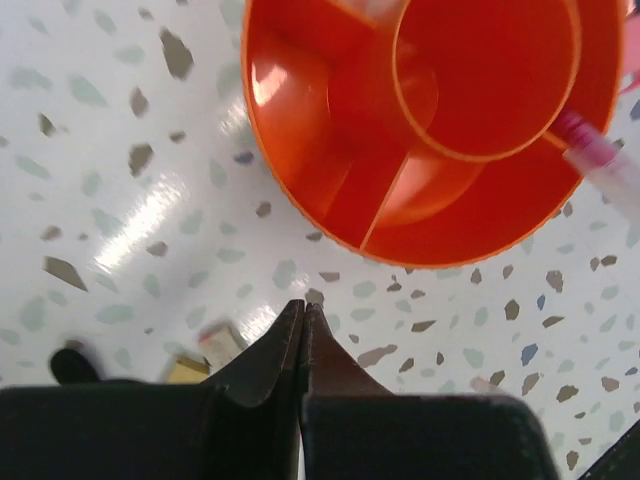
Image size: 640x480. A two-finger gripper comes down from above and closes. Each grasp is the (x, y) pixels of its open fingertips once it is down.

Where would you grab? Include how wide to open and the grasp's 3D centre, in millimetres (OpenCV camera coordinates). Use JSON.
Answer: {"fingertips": [[74, 388], [86, 328]], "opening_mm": 41, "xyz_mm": [-147, 69, 230]}

